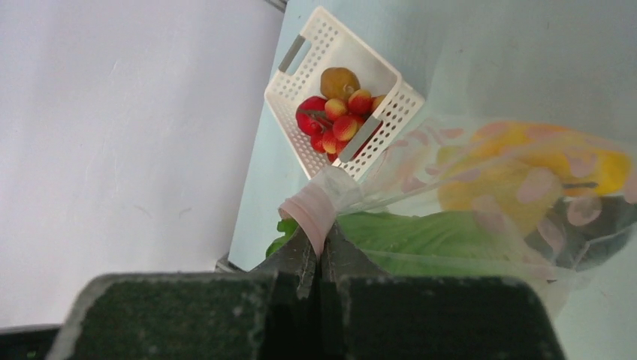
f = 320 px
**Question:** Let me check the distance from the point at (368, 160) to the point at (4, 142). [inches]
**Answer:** approx. 25.1 in

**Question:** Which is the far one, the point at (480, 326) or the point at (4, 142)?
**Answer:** the point at (4, 142)

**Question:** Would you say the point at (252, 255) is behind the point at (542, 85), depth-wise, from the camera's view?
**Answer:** yes

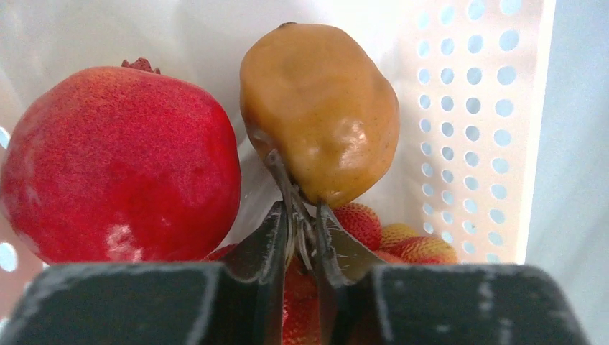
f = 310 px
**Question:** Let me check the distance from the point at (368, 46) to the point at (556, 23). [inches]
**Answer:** approx. 7.7 in

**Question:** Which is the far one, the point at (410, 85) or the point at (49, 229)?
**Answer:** the point at (410, 85)

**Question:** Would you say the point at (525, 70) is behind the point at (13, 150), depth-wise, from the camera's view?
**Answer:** yes

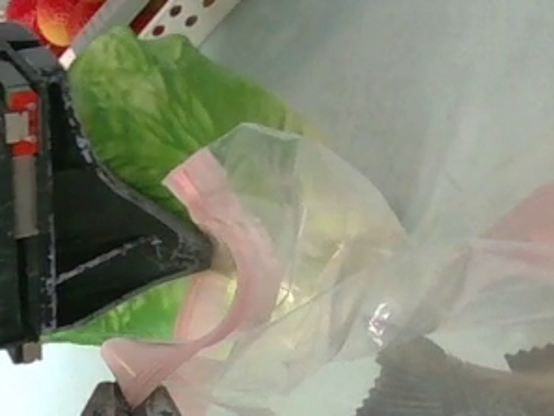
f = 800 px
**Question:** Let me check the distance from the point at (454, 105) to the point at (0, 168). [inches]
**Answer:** approx. 9.5 in

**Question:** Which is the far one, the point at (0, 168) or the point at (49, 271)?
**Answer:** the point at (49, 271)

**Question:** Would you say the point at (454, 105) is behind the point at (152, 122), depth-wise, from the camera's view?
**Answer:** yes

